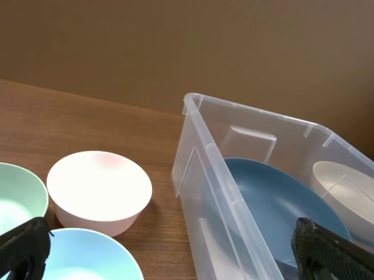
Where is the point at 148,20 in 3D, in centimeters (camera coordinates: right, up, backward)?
(-8.0, 24.8, -51.9)

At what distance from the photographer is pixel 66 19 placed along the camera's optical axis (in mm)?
487

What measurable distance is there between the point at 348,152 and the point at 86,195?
15.77 inches

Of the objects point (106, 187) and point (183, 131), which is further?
point (183, 131)

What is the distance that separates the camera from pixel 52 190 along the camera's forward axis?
10.44 inches

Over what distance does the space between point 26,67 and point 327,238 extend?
61.2 cm

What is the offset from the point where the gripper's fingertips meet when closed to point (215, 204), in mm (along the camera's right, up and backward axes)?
(36, -32, -164)

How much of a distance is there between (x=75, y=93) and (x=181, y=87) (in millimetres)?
246

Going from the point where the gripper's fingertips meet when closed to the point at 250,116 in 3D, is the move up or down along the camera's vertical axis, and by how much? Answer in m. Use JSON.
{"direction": "up", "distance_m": 0.073}

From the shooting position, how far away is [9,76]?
0.520 meters

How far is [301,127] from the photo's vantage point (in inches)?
17.92

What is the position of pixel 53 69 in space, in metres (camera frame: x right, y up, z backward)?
(-0.290, 0.153, -0.531)

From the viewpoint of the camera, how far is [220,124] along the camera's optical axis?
41.8 cm

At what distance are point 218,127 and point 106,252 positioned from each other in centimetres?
25.9

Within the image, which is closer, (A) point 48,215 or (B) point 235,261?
(B) point 235,261

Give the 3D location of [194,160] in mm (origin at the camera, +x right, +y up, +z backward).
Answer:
(9, -26, -325)

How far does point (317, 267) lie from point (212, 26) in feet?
1.800

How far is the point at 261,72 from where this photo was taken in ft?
2.073

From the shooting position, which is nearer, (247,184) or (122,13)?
(247,184)

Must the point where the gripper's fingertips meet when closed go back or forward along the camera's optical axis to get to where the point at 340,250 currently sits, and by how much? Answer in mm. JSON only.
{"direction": "back", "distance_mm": 24}

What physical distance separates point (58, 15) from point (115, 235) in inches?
17.31

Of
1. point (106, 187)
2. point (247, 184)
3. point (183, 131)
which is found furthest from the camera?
point (247, 184)

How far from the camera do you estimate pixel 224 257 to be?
9.19 inches

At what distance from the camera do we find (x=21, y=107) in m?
0.451

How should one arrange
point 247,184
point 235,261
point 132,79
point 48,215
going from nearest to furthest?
point 235,261 < point 48,215 < point 247,184 < point 132,79

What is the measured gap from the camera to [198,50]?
1.880 ft

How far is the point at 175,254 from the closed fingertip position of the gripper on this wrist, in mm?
225
